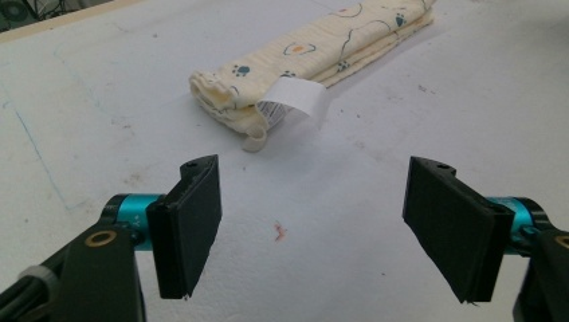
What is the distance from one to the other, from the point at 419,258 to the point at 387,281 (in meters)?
0.025

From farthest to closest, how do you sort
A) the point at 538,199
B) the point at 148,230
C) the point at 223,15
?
the point at 223,15
the point at 538,199
the point at 148,230

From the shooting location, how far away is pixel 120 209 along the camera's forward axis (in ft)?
0.253

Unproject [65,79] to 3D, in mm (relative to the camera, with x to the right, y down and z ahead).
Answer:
(-206, -76, 271)

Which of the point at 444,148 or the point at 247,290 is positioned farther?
the point at 444,148

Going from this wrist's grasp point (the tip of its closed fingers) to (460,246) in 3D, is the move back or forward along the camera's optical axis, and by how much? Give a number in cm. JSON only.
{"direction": "back", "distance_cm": 3.8}

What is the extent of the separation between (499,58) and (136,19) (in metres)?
0.407

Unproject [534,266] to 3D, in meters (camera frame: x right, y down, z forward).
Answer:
(0.054, 0.023, 0.062)

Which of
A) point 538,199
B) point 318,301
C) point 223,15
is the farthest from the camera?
point 223,15

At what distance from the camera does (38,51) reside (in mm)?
301

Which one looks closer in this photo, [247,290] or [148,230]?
[148,230]

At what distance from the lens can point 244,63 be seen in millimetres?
254

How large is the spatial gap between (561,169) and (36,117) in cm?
40.7

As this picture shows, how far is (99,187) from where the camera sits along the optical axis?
19.5 cm

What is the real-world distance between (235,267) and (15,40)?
35.9cm

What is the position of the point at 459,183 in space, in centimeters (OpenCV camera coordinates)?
(5.1, 0.6, 8.4)

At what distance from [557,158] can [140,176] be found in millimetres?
303

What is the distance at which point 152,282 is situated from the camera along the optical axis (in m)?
0.157

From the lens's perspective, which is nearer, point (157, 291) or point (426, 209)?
point (426, 209)

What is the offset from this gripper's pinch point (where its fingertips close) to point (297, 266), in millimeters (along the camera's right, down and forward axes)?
(-3, 52, 50)

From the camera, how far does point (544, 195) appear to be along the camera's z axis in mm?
195

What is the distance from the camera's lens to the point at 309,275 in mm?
160

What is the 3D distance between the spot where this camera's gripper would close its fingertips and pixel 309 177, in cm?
8.8

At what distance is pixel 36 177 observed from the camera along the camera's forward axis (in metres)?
0.200

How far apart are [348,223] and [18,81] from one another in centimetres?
32.0

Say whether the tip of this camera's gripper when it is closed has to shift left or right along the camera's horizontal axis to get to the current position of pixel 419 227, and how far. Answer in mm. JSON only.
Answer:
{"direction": "right", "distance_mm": 34}

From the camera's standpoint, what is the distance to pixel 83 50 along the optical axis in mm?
303
